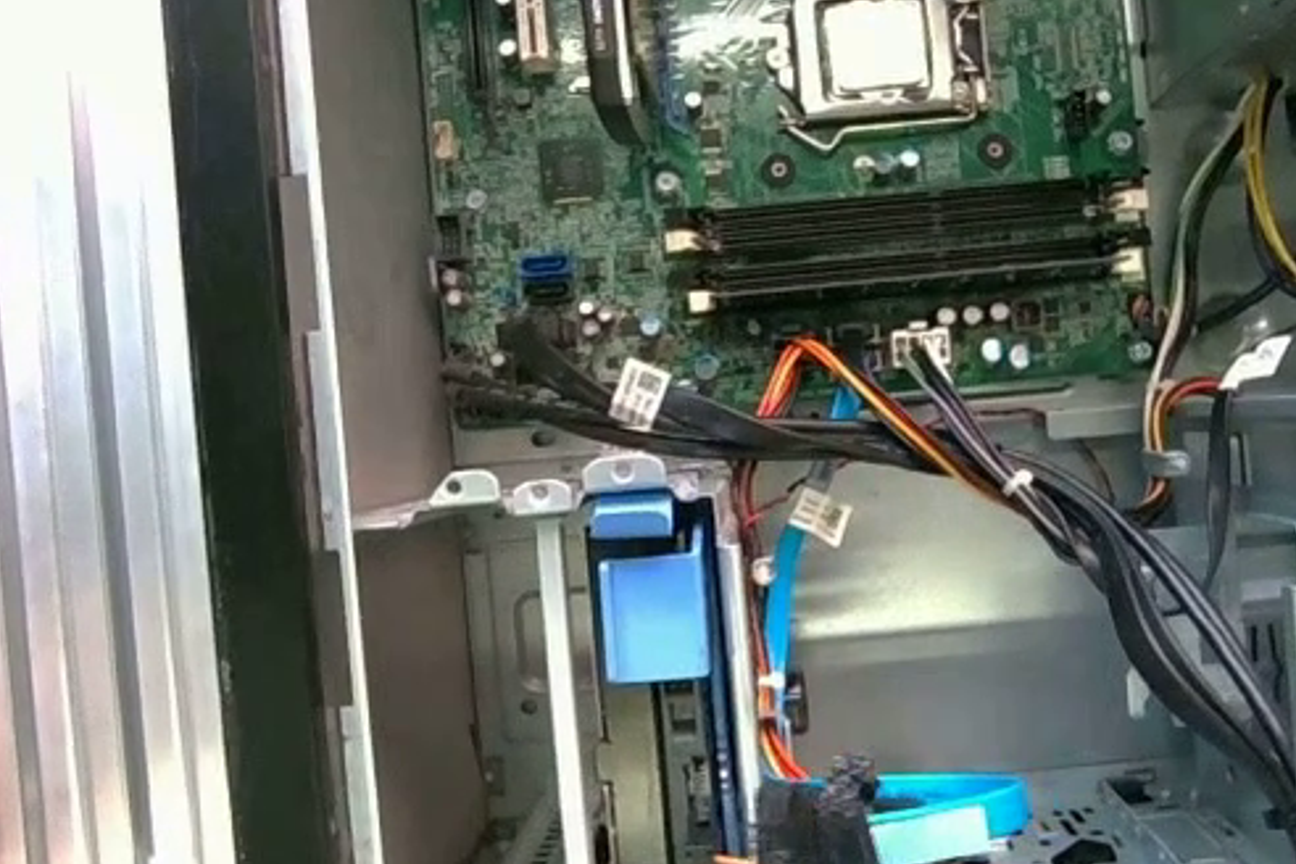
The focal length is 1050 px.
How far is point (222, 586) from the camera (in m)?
0.203
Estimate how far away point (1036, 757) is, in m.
0.375
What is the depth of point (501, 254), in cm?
36.0
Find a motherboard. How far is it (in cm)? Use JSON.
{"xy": [775, 46], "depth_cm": 36.0}
